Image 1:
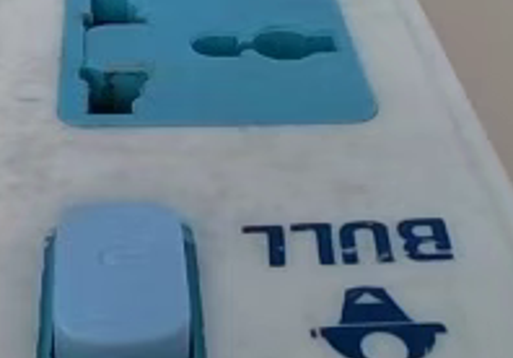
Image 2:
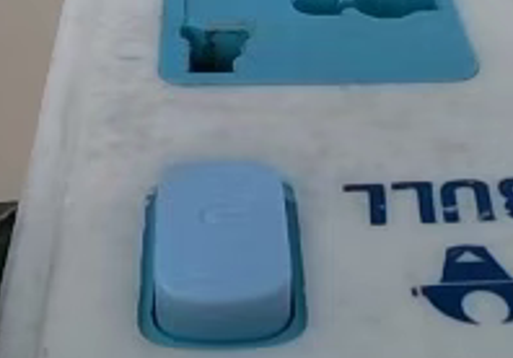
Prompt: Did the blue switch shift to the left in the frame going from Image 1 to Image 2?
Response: no

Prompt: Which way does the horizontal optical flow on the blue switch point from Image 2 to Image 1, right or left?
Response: left

